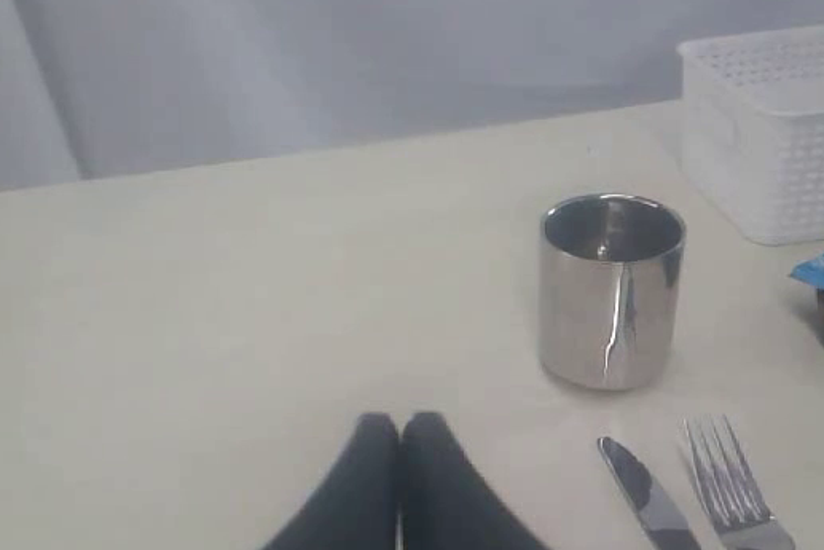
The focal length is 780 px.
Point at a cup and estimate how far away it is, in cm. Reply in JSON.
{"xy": [614, 289], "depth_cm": 34.2}
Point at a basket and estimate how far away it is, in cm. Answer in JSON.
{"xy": [807, 123], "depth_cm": 42.5}
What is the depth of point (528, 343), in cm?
42.0
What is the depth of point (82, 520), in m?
0.339
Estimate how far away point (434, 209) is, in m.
0.558
